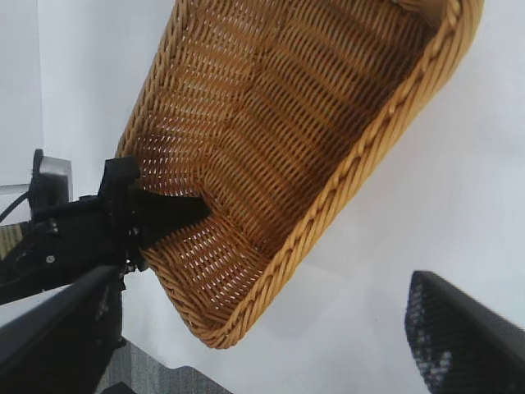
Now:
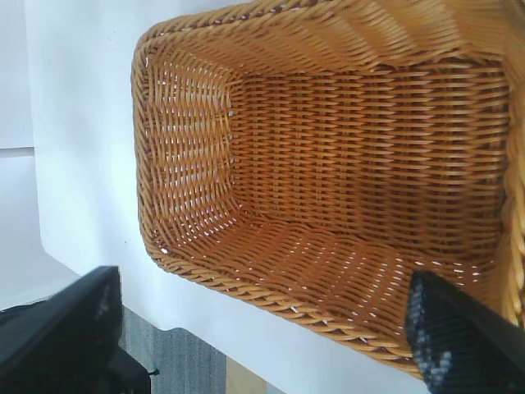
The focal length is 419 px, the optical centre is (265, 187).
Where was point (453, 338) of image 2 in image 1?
on the gripper
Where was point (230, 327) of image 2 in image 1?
[239, 365]
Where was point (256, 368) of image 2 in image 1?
out of view
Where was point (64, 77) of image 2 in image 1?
[73, 116]
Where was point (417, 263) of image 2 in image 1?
hidden
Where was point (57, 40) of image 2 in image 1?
[67, 80]
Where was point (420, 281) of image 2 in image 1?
on the gripper
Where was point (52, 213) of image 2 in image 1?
hidden
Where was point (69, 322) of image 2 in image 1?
on the gripper
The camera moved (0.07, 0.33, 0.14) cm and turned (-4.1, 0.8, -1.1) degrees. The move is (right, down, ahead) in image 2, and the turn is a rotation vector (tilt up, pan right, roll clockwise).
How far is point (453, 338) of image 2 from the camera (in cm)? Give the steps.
In image 1: it moves with the camera, so can't triangulate
Estimated depth ≈ 9.7 cm
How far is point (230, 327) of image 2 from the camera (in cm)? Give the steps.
In image 1: (239, 365)
Lens distortion: small
Corrected for the turn = (239, 365) rotated by (4.1, -0.8, 1.1) degrees = (231, 330)
Disparity in y = 330 - 327 = 3 px, too small to triangulate
Estimated depth ≈ 39.9 cm
